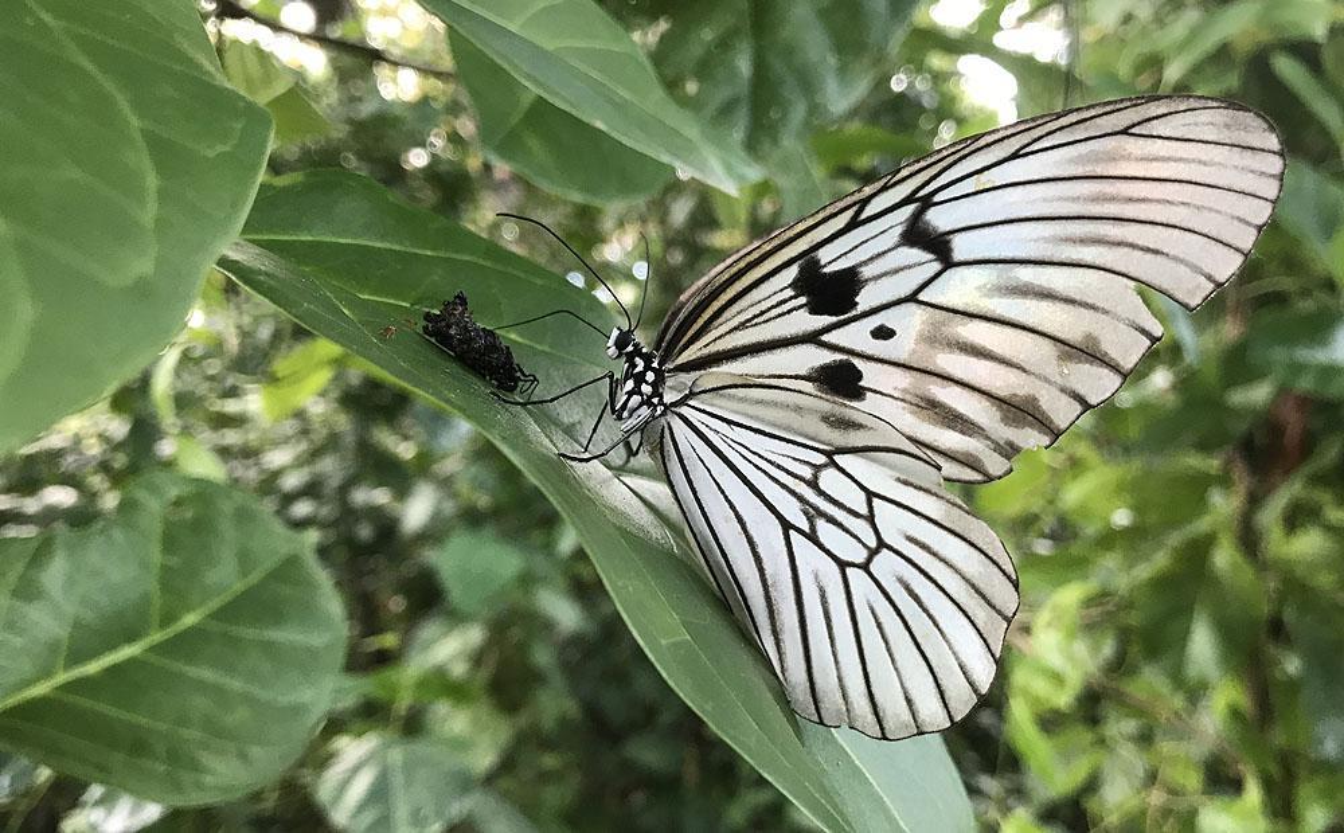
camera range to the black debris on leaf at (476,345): 14.2 cm
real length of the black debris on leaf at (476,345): 1.5 cm
